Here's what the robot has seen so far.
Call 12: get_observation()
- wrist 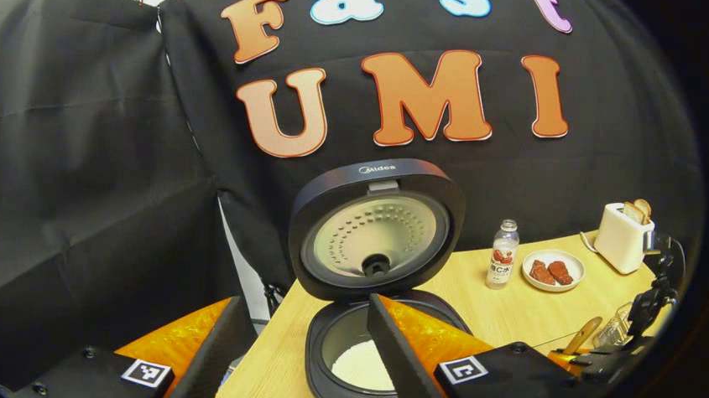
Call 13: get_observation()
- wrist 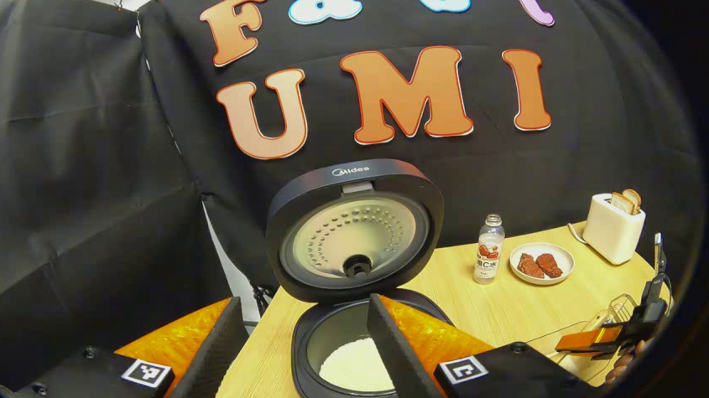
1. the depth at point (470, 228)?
33.7 in.
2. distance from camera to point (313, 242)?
13.8 in.
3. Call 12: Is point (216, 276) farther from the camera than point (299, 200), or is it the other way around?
Point (216, 276).
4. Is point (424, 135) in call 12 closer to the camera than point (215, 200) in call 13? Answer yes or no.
Yes.
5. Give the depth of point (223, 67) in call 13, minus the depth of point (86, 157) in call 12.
14.9 in.
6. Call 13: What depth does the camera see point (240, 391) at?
14.0 in.
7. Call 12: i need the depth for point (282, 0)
27.5 in.
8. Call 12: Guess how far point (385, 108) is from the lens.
30.7 in.
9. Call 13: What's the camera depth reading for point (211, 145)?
37.9 in.
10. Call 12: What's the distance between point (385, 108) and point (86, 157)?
34.5 in.
